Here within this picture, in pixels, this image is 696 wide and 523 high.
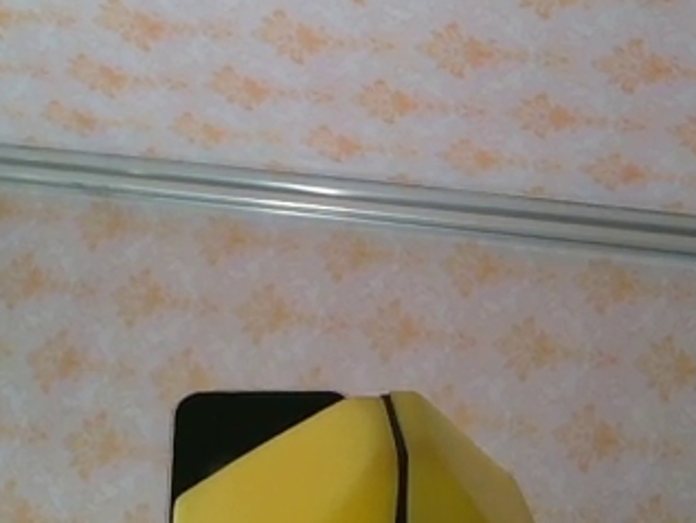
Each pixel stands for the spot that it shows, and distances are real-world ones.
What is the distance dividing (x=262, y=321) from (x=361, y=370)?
105 mm

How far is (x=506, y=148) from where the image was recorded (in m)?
0.704

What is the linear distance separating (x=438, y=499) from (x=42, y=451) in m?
0.768

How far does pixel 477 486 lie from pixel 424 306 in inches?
26.76

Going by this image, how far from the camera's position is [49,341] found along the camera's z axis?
0.840 metres

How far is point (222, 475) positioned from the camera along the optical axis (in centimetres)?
11.3

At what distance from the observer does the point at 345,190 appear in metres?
0.811

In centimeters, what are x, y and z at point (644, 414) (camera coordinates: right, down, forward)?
(25.1, 13.0, 69.9)

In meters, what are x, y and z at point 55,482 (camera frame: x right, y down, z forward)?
(-0.252, 0.194, 0.782)

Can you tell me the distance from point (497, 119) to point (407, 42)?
10.5 centimetres

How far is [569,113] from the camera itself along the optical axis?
638 millimetres

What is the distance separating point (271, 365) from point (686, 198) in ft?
1.294

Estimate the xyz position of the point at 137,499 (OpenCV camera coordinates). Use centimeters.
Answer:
(-17.9, 20.6, 76.0)

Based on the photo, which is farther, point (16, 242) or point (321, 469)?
point (16, 242)

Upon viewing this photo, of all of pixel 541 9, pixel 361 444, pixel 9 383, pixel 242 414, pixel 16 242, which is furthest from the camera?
pixel 16 242

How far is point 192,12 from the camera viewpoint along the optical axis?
0.634 meters

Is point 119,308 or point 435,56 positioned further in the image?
point 119,308

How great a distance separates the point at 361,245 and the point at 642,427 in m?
0.305

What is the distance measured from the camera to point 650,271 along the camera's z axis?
0.747 meters

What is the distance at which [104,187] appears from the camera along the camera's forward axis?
2.863ft

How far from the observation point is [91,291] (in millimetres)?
851

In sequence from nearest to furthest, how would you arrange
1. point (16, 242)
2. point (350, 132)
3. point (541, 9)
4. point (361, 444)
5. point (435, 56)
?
1. point (361, 444)
2. point (541, 9)
3. point (435, 56)
4. point (350, 132)
5. point (16, 242)

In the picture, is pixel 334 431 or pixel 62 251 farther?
pixel 62 251
